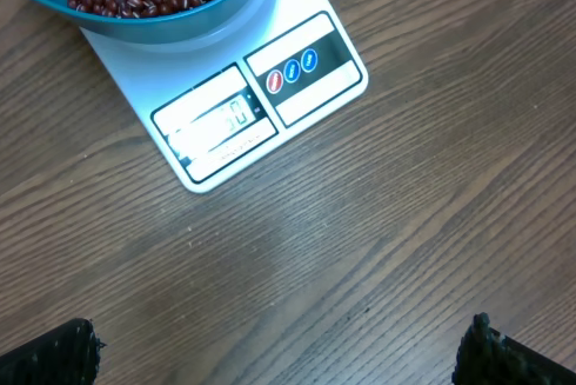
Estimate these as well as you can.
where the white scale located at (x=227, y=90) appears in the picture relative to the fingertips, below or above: Above.
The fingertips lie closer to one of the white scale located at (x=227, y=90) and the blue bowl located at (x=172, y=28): the blue bowl.
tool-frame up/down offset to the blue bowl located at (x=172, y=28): 68 mm up.
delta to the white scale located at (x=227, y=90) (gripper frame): 38 mm left, then 30 mm up, then 194 mm forward.
